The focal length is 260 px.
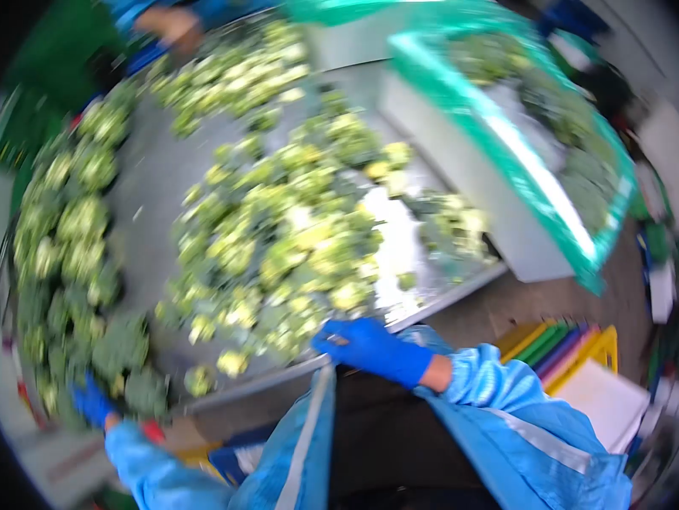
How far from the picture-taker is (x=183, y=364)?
0.51 metres

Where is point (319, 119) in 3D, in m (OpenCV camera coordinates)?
(-0.051, -0.313, 0.547)

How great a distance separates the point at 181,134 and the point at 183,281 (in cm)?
38.2

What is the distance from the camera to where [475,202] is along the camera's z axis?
493 millimetres

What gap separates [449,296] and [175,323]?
59.6 centimetres

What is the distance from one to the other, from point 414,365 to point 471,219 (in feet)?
1.10

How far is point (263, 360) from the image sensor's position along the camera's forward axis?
0.49 meters

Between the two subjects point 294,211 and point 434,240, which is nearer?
point 294,211

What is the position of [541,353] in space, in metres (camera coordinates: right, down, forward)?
(0.854, 0.426, 0.808)

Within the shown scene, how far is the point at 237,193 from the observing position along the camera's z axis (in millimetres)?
484

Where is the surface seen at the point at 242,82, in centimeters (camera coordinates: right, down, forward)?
(-26.9, -45.8, 55.3)

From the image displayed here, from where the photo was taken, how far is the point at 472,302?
1.36 m

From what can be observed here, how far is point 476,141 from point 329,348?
0.41 m

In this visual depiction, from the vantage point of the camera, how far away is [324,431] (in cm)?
25.1

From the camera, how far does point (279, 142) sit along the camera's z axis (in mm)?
558

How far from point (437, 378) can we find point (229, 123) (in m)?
0.70

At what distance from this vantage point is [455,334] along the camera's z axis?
1.52 metres

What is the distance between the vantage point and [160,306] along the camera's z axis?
1.562 ft

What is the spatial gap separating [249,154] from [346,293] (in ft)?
1.20
